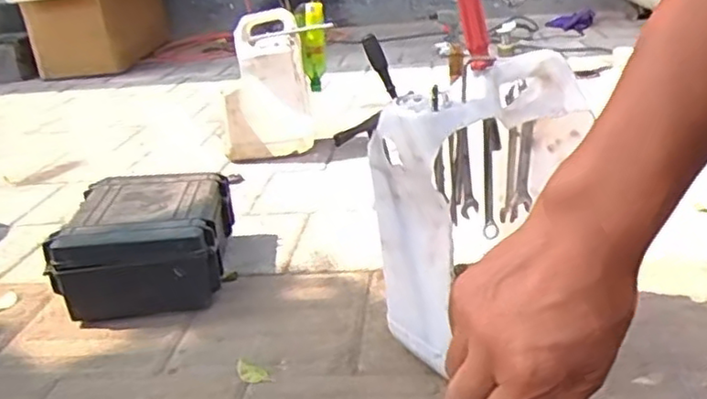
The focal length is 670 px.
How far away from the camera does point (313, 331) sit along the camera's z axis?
2.921 feet

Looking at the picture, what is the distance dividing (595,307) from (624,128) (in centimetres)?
9.9

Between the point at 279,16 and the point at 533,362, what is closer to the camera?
the point at 533,362

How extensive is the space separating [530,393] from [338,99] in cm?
168.4

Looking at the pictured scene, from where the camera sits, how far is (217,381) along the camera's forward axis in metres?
0.800

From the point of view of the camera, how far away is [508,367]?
355mm

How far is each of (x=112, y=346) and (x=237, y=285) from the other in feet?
0.649

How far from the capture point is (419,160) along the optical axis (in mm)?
654

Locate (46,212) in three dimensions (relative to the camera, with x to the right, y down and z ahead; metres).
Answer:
(-0.602, 0.026, 1.317)

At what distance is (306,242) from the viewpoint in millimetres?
1131

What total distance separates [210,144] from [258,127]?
0.293 m

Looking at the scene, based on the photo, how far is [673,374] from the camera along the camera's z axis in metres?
0.739

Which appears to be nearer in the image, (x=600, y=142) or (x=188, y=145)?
(x=600, y=142)

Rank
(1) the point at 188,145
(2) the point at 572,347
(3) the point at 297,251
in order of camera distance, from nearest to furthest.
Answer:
(2) the point at 572,347 < (3) the point at 297,251 < (1) the point at 188,145

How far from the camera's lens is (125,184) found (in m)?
1.051

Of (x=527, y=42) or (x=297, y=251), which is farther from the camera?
(x=527, y=42)

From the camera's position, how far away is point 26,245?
1.189 meters

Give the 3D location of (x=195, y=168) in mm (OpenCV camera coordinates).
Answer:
(-386, -75, 1635)

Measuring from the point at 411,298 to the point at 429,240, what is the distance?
0.293ft

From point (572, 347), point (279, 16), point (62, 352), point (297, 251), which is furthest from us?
point (279, 16)

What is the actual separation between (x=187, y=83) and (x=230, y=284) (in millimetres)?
1459

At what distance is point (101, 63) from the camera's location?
2.546 meters

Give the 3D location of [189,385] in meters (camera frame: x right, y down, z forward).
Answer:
(-0.195, 0.221, 0.797)
